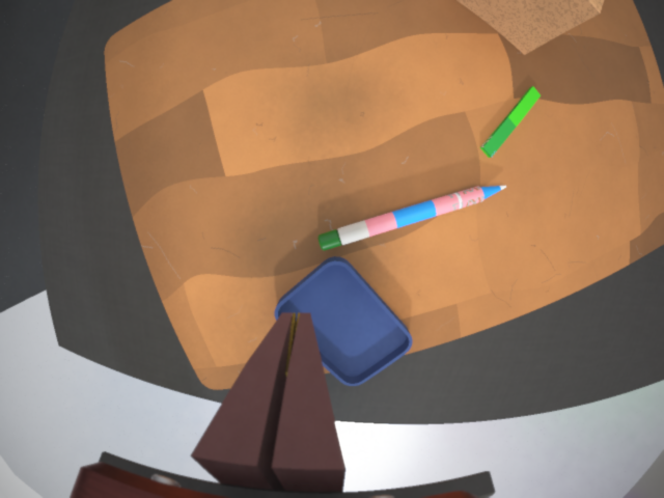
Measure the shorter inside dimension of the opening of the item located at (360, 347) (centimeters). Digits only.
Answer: 5.0
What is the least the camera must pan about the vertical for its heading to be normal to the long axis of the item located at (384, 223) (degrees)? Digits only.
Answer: 18
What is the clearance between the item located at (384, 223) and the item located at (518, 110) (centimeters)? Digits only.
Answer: 1.7
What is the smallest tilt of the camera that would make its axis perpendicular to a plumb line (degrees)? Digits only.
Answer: 77
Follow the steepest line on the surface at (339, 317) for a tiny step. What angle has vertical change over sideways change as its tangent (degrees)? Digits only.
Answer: 0
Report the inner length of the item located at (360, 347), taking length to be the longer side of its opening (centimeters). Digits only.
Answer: 7.3
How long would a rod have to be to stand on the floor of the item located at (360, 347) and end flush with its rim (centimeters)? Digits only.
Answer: 0.8
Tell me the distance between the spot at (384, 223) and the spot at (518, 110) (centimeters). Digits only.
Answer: 11.3
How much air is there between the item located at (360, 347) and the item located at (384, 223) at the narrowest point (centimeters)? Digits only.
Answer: 0.6
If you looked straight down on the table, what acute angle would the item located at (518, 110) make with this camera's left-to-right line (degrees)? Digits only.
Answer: 49
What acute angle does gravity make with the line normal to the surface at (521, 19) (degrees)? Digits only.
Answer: 90
